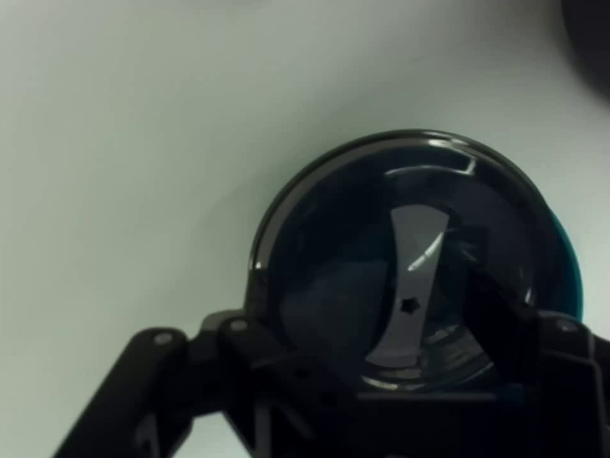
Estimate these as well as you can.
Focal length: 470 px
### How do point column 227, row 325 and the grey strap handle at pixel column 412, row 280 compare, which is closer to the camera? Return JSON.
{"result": "point column 227, row 325"}

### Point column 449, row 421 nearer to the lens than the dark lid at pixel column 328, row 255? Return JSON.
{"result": true}

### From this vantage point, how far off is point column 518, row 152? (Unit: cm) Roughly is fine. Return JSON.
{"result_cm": 19}

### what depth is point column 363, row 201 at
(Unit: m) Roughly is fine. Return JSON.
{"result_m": 0.18}

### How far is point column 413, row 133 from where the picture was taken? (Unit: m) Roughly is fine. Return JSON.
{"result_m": 0.19}

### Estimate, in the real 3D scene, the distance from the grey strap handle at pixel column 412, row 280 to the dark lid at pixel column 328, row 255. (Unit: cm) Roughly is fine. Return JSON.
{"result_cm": 3}

